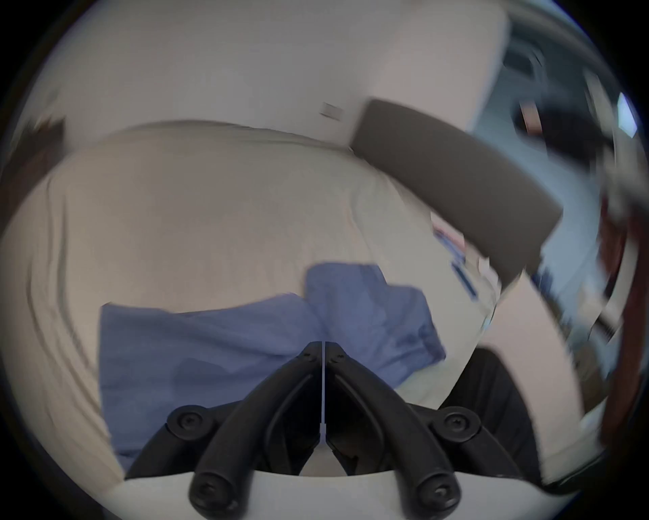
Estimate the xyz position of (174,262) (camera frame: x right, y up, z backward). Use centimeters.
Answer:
(-20.0, -0.3, -20.6)

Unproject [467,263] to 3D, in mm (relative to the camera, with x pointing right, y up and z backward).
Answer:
(577, -12, -636)

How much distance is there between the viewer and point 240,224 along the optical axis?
31.0cm

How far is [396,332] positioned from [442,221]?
0.857 m

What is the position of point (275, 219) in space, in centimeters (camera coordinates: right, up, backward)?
(-9.5, 8.0, -35.7)

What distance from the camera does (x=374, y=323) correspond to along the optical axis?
261 mm

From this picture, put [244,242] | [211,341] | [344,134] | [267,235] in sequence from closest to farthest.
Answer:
[211,341], [244,242], [267,235], [344,134]

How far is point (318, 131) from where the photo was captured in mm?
1262

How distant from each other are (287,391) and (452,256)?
739 millimetres

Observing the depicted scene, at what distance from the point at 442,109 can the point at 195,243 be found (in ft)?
4.587

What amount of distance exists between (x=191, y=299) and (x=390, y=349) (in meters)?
0.263

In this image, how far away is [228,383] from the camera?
143 millimetres

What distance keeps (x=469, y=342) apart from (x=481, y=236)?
0.683m

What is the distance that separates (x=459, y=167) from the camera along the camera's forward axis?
770 millimetres

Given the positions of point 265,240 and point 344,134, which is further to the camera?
point 344,134

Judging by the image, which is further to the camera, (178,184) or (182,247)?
(178,184)

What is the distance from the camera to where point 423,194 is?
0.981 m

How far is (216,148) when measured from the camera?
530mm

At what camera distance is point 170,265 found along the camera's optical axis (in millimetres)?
200

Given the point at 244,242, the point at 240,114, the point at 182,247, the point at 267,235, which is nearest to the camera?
the point at 182,247

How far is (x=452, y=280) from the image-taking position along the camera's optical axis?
48.5 cm

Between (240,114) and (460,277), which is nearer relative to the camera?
(460,277)

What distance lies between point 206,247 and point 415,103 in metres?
1.478
